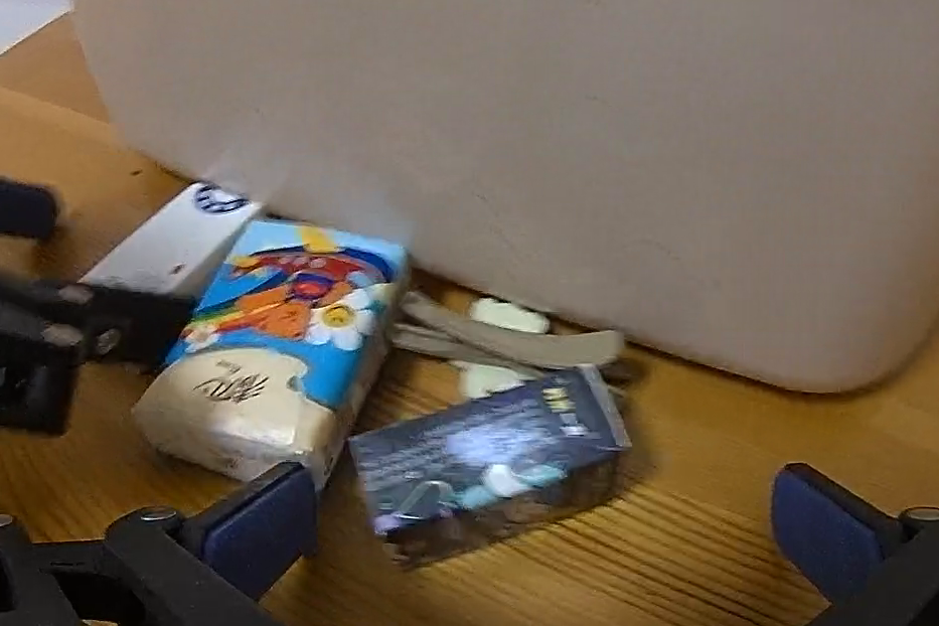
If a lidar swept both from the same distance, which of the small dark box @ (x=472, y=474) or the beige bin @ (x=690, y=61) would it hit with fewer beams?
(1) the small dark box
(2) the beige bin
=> (1) the small dark box
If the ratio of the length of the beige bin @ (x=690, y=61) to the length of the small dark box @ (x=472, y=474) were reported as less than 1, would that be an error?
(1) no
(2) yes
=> (2) yes
